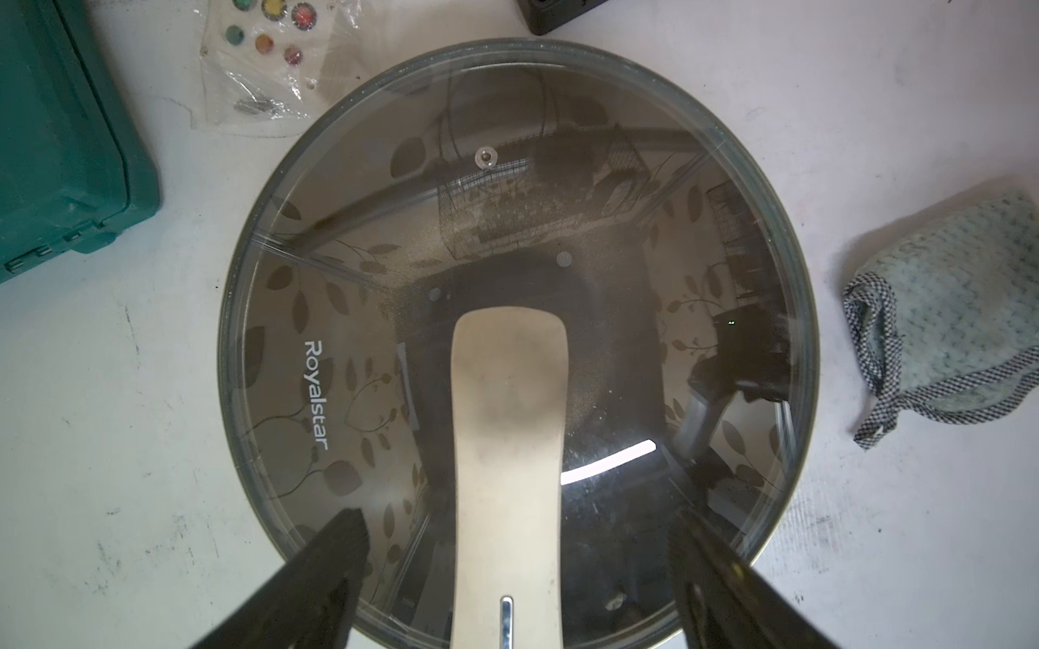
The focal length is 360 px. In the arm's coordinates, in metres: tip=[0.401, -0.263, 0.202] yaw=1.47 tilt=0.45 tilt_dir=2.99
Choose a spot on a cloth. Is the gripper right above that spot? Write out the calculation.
Cloth: pixel (943, 298)
Going straight down, the gripper lands at: (514, 387)
Offset right in the image ~ 0.319 m
Offset up in the image ~ 0.061 m
Image right, in the arm's axes = (cos(yaw), sin(yaw)) = (cos(1.47), sin(1.47)) = (0.101, 0.995)
Image up, in the arm's axes = (-sin(yaw), cos(yaw)) = (-0.995, 0.101)
Move = offset right * image right + offset up * image up = 0.319 * (0.101, 0.995) + 0.061 * (-0.995, 0.101) = (-0.028, 0.324) m
New position = tip + move = (0.401, -0.263) + (-0.028, 0.324) = (0.373, 0.061) m
Distance to move = sqrt((-0.028)**2 + 0.324**2) = 0.325 m
Lined up (within 0.02 m)? 0.325 >= 0.02, so no
